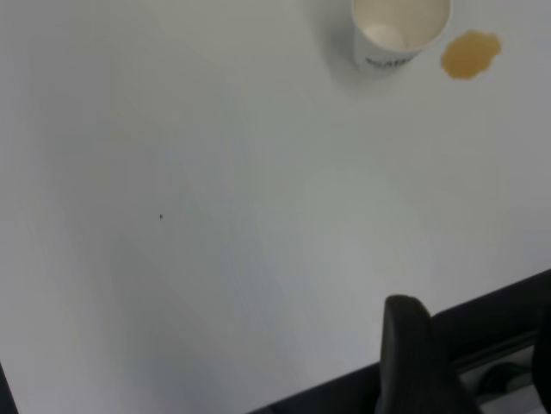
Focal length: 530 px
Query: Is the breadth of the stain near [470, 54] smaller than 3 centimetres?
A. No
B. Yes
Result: A.
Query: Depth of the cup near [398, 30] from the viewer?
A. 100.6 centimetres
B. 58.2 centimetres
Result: B.
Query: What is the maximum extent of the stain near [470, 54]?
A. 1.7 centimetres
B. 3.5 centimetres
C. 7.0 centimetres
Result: C.
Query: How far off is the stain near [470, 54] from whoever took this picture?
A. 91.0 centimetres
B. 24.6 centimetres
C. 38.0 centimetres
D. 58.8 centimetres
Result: D.
